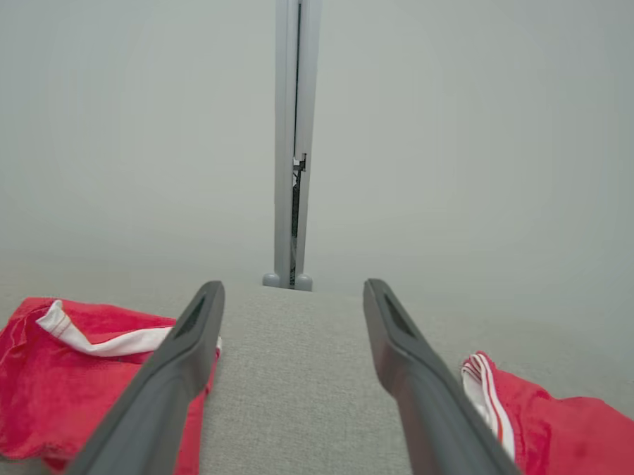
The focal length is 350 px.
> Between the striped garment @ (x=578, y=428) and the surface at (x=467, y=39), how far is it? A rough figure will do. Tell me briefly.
It comes to 0.54 metres.
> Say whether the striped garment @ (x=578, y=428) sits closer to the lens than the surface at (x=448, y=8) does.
Yes
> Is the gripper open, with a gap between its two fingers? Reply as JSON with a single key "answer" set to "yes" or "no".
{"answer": "yes"}
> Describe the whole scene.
Two dark gripper fingers reach over a plain grey surface, with red fabric trimmed in white lying on the left and on the right. Behind the surface is a pale, plain background with a pair of upright metal-grey posts near the middle.
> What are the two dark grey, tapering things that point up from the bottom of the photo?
The gripper's fingers
